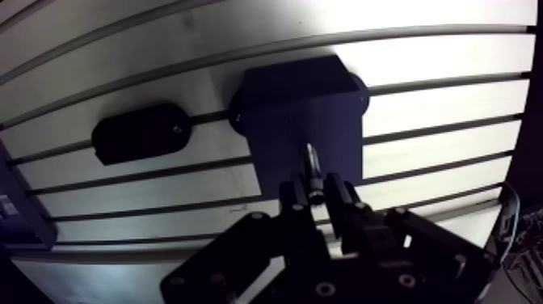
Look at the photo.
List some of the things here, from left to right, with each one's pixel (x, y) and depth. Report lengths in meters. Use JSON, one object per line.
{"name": "dark blue box", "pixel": [23, 224], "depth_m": 0.356}
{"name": "black plastic part", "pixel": [163, 128], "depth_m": 0.258}
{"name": "dark blue box", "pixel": [285, 107], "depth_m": 0.185}

